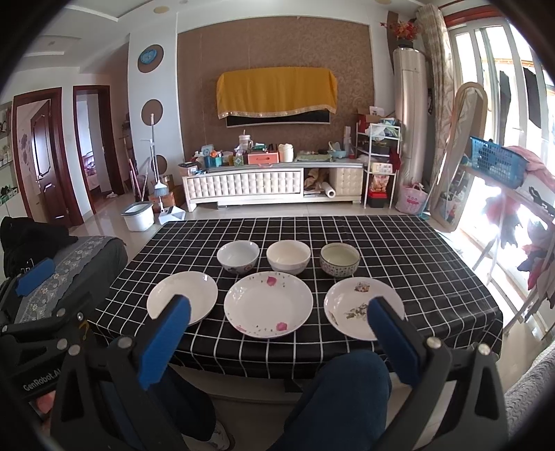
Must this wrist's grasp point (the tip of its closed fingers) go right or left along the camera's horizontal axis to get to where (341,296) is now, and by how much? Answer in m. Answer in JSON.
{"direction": "right", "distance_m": 0.135}

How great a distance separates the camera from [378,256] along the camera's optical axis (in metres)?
0.572

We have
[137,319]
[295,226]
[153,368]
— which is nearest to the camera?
[153,368]

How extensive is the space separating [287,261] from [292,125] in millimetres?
1783

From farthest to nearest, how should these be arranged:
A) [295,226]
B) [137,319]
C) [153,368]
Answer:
[295,226], [137,319], [153,368]

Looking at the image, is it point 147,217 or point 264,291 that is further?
point 147,217

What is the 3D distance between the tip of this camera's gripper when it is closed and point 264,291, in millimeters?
358

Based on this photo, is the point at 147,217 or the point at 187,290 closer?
the point at 187,290

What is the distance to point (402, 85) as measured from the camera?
1.373 m

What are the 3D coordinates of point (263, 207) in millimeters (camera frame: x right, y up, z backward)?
(-148, 256, -1999)

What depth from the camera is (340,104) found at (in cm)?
178.4

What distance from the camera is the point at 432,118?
4.715 feet

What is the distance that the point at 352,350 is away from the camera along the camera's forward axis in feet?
1.092

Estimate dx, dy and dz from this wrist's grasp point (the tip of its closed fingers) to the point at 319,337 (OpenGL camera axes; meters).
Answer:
(0.075, -0.158, -0.238)

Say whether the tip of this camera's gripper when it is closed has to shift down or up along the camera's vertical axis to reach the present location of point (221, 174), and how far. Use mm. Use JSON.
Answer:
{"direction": "up", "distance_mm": 571}

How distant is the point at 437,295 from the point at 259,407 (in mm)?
616

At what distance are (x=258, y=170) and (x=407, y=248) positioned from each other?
4.726 feet

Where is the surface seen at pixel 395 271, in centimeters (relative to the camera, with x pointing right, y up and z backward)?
(31.8, -9.9, -51.1)

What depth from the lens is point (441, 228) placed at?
161.9 cm

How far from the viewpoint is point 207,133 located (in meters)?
1.908

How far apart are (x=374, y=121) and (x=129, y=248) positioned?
2403 mm

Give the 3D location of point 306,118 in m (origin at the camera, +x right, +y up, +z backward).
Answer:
(0.259, 1.114, -1.816)

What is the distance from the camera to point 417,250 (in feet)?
1.911

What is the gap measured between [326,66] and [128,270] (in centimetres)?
228.4

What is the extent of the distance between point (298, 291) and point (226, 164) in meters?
1.642

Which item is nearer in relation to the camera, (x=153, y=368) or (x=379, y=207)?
(x=153, y=368)

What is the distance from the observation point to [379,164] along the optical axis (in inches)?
66.81
